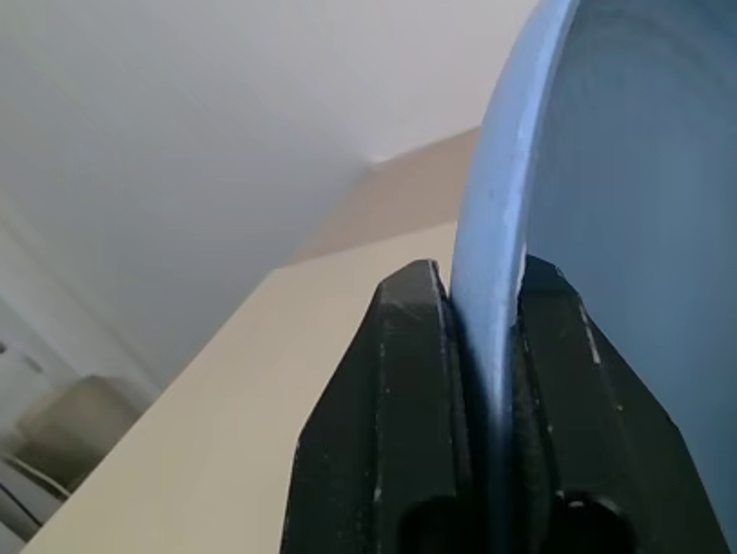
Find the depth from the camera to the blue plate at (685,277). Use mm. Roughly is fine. 162 millimetres
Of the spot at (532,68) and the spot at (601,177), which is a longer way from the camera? the spot at (601,177)
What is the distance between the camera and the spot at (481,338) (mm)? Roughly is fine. 74 millimetres
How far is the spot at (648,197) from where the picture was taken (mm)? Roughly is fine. 152 millimetres
